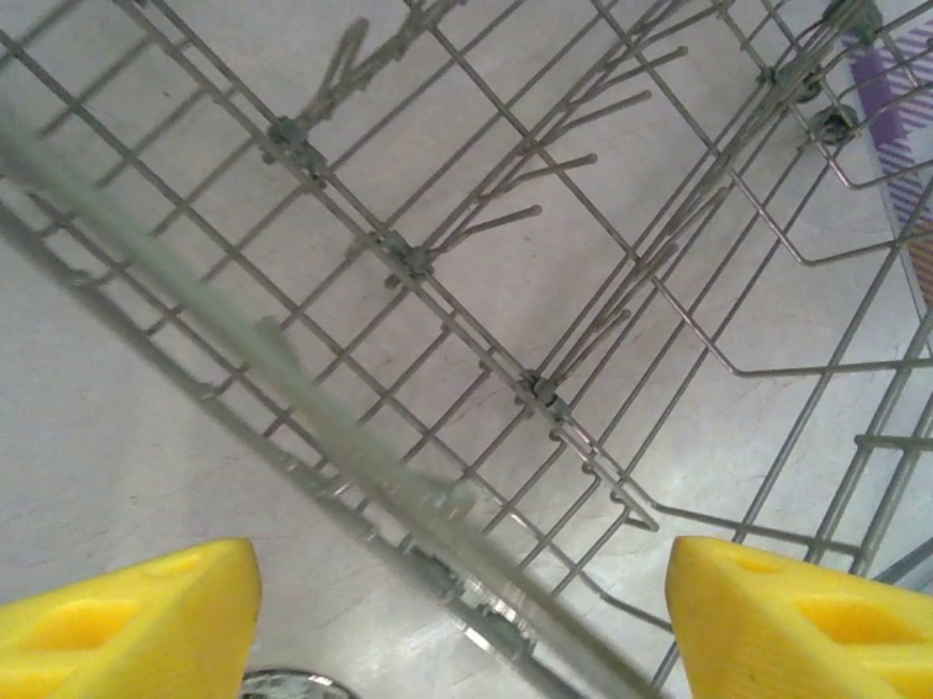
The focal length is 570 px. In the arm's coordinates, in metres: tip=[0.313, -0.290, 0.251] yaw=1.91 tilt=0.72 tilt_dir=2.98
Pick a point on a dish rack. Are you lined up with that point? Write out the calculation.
Dish rack: pixel (325, 243)
Going straight down, the gripper lands at: (293, 484)
Gap right in the picture ~ 0.012 m
Gap up in the picture ~ 0.130 m
Picture right, in the arm's axes = (cos(yaw), sin(yaw)) = (cos(1.91), sin(1.91)) = (-0.333, 0.943)
Picture up, in the arm's axes = (-sin(yaw), cos(yaw)) = (-0.943, -0.333)
Move = gap right * picture right + gap up * picture up = 0.012 * (-0.333, 0.943) + 0.130 * (-0.943, -0.333) = (-0.127, -0.032) m
New position = tip + move = (0.313, -0.290) + (-0.127, -0.032) = (0.186, -0.322) m
Distance to move = sqrt((-0.127)**2 + (-0.032)**2) = 0.131 m
Lined up (within 0.02 m)? 0.131 >= 0.02, so no
